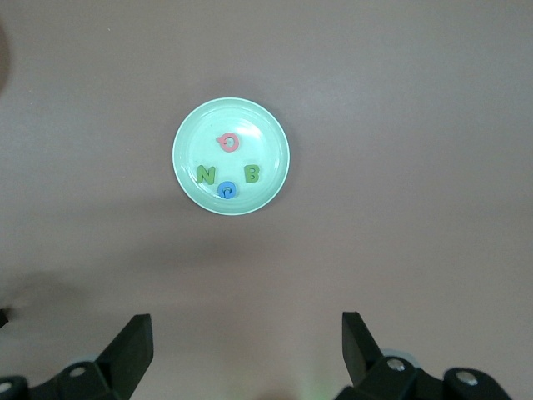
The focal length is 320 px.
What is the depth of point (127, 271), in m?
0.606
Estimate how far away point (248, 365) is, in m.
0.648
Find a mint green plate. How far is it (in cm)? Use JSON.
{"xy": [266, 150], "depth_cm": 56.5}
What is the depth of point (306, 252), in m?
0.606
